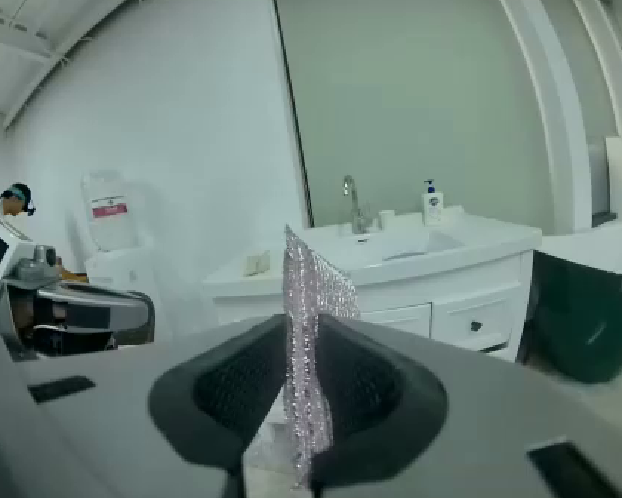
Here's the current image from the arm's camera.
(1) What's the camera depth reading for pixel (470, 140)? Tell me briefly.
Solution: Depth: 38.9 inches.
(2) Out of pixel (363, 107) and the scrubber located at (308, 322), which one is the farther away? Tell me briefly.
Solution: Probably pixel (363, 107).
(3) Give the depth of pixel (135, 114) relative to the camera. Answer in a sentence.
Solution: It's 39.8 inches away.
(4) distance camera pixel (508, 215)
Answer in a sentence.
Solution: Its depth is about 42.2 inches.
(5) Is pixel (185, 267) set back farther from the camera than pixel (248, 359)? Return a boolean.
Solution: true
(6) I want to know how far pixel (129, 279) is from the camera. Tell me briefly.
Solution: Close to 41.9 inches.
(7) Straight-line distance, pixel (363, 107) to the scrubber located at (308, 322)? Tell me briefly.
Solution: roughly 48.3 inches
